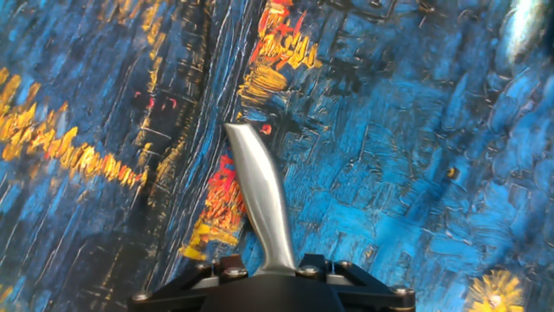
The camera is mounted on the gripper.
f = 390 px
Question: Using depth, how far is the knife @ <258, 195> from the point at <114, 240> in centimeters? Round it.
Answer: 12 cm

Question: What's the depth of the knife @ <258, 195> in this frame in centimeters? Round it.
Answer: 29 cm

Question: Is the point at <299, 160> less than 50 cm out from the lens? (Y/N)
Answer: Y

